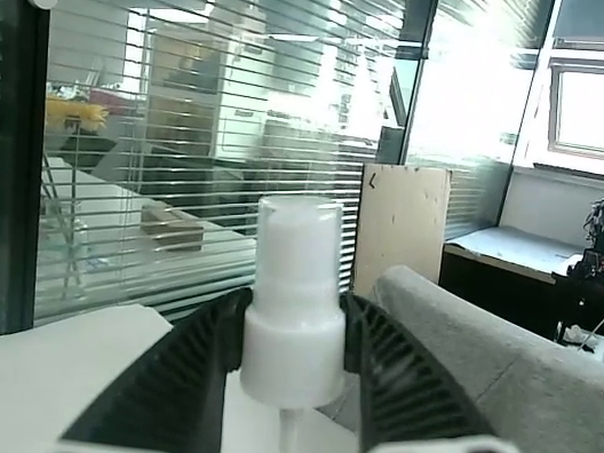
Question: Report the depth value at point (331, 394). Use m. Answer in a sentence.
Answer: Seen from the camera, point (331, 394) lies at a depth of 0.123 m.

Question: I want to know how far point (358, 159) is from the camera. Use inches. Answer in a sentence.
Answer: Point (358, 159) sits 51.5 in from the camera.

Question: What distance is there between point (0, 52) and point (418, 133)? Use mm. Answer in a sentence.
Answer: A straight line from point (0, 52) to point (418, 133) would be 1171 mm long.

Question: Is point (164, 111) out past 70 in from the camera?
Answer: no

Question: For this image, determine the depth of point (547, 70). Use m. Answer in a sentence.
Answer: Along the camera's viewing axis, point (547, 70) is 2.092 m out.

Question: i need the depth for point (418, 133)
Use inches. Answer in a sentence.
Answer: Measured from the camera, point (418, 133) is 60.9 in away.

